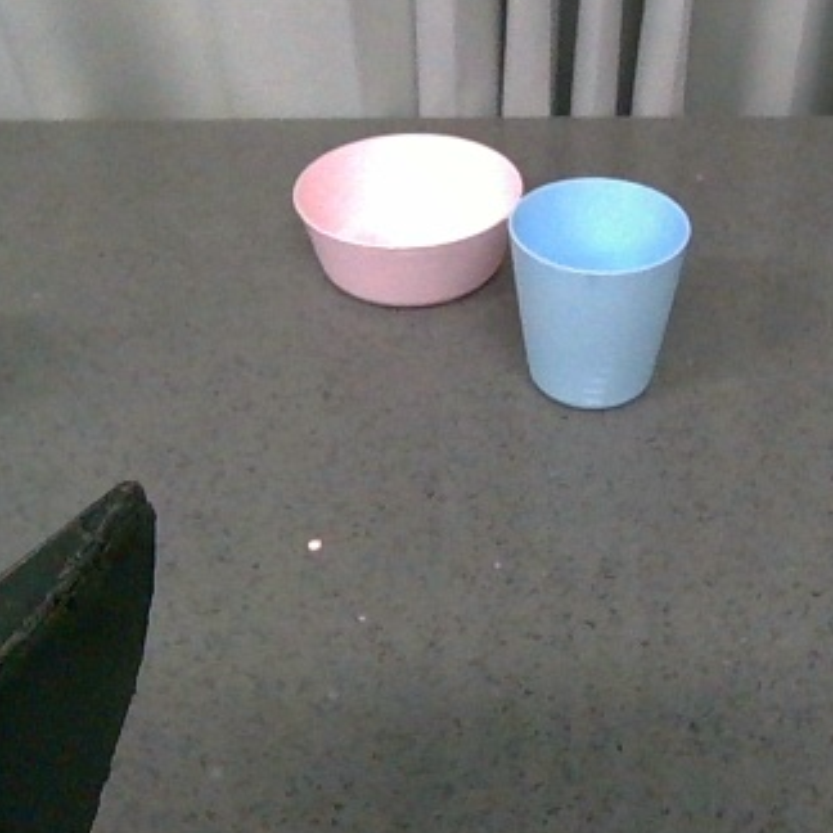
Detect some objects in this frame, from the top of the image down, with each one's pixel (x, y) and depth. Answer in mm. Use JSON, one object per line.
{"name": "pink bowl", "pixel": [394, 219], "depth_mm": 591}
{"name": "light blue cup", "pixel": [597, 260], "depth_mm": 478}

